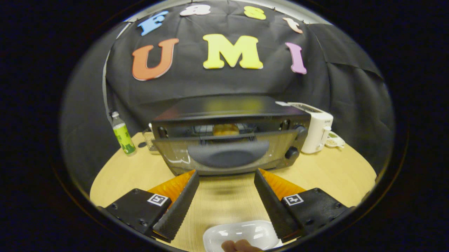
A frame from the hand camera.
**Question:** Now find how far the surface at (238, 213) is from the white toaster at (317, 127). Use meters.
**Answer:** approx. 0.324 meters

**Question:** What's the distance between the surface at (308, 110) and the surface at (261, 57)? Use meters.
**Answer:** approx. 0.444 meters

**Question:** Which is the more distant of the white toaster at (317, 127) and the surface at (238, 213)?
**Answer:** the white toaster at (317, 127)

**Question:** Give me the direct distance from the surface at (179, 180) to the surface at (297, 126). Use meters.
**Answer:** approx. 0.219 meters

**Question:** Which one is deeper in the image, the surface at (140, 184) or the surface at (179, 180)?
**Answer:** the surface at (140, 184)

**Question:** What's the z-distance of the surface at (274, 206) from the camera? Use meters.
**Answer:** approx. 0.068 meters

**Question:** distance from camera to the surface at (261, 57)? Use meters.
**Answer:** approx. 0.507 meters

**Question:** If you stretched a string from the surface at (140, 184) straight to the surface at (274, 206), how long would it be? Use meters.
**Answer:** approx. 0.328 meters

